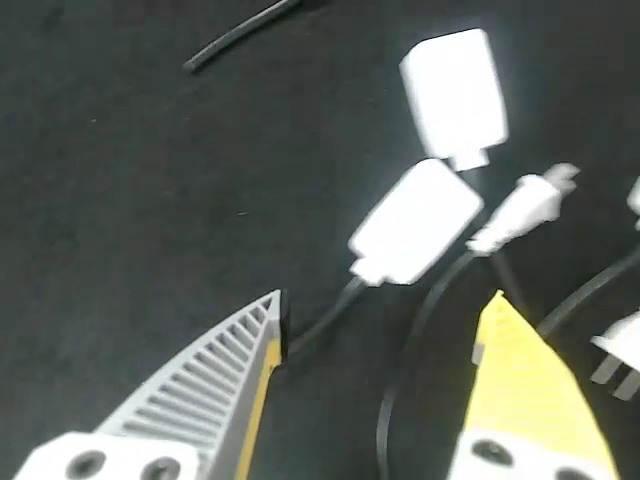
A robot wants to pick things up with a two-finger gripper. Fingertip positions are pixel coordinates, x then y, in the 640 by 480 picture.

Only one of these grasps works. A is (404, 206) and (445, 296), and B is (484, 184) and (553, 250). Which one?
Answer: B

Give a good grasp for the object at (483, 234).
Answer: [[496, 278], [529, 158]]

